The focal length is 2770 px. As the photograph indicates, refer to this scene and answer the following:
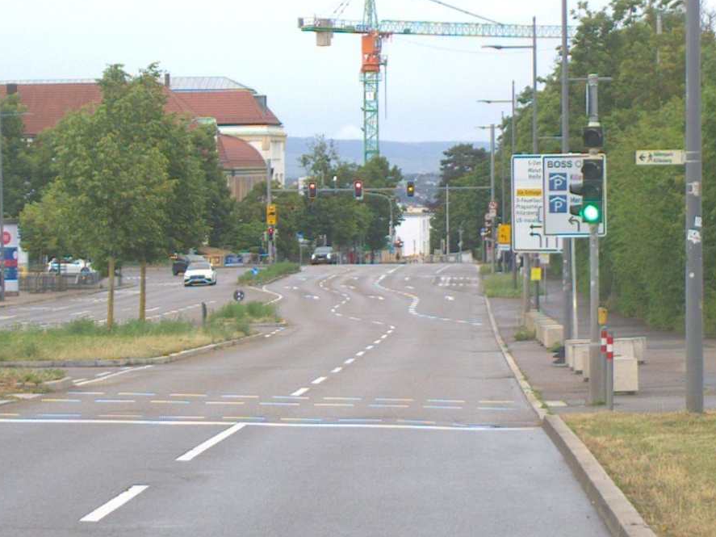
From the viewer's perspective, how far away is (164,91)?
223 ft

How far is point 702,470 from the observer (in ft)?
67.0

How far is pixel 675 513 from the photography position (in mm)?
16644

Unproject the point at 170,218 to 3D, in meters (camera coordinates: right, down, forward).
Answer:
(-4.63, -1.22, 68.38)

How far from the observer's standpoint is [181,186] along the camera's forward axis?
219ft

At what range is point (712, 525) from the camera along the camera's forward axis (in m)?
15.9

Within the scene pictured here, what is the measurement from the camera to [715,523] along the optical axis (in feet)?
52.1

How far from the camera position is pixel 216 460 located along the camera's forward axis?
22463 mm

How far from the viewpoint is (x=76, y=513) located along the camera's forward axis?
1732 centimetres

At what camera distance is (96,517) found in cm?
1702
